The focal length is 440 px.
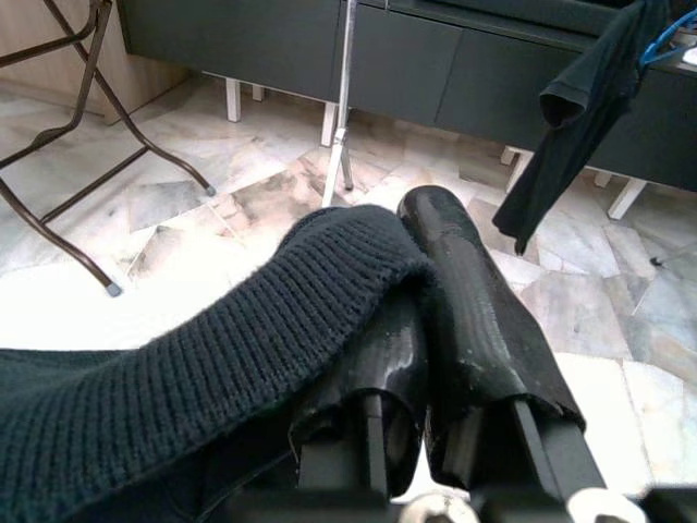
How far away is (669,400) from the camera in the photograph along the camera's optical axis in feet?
3.199

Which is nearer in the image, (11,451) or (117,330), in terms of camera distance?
(11,451)

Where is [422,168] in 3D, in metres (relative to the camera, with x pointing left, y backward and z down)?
(-0.256, -1.553, -0.313)

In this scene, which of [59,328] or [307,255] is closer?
[307,255]

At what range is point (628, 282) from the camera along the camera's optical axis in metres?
1.245

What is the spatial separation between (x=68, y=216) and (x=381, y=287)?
1.284 metres

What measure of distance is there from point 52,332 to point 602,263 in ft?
4.630

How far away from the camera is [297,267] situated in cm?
6.3

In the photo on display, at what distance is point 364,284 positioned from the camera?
0.199 ft

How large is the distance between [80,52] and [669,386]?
5.149 feet

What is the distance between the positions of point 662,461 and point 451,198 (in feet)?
3.483

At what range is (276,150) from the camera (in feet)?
4.910

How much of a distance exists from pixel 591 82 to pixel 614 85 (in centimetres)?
9.9

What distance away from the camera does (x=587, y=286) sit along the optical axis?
3.968 feet

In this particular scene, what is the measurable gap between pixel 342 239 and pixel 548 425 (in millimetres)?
45

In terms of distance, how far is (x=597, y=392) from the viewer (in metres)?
0.962

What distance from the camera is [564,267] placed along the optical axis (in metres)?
1.253

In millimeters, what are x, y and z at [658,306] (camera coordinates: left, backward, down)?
(-838, -1188, 135)

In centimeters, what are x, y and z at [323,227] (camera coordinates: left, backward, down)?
(0.4, -6.6, -0.4)

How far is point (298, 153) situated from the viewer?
150.6 centimetres

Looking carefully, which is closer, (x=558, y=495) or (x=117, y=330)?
(x=558, y=495)
